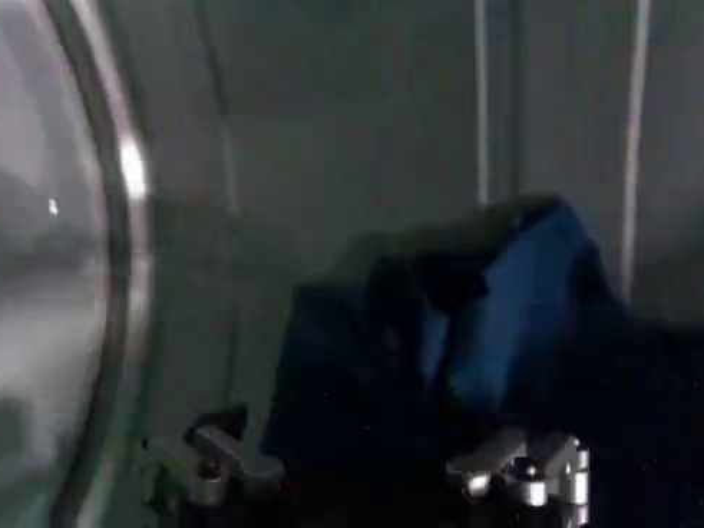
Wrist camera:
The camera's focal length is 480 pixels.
From the surface at x=496, y=62, how far is the surface at x=528, y=69 (inches)? Answer in a sentence.
They're about 0.5 inches apart.
whether the surface at x=528, y=69 is farther from the viewer than the surface at x=506, y=208
no
From the camera, how far is the surface at x=511, y=114 (inches)? Tell me briefly.
7.4 inches.
More than 10 inches between the camera and the surface at x=525, y=43?
no
Is the surface at x=532, y=184 in excess of 5 inches from the lens?
yes
If I drew a straight line from the surface at x=506, y=208 to the surface at x=525, y=43, how long would it be (inches)? Tell me briefly.
~2.5 inches
At what distance from the camera does the surface at x=496, y=62 appear (inches)? Tell me briefly.
Close to 6.9 inches.
Looking at this photo, what's the depth of the surface at x=515, y=145 (inches)? Tell me briefly.
Estimated at 7.6 inches.
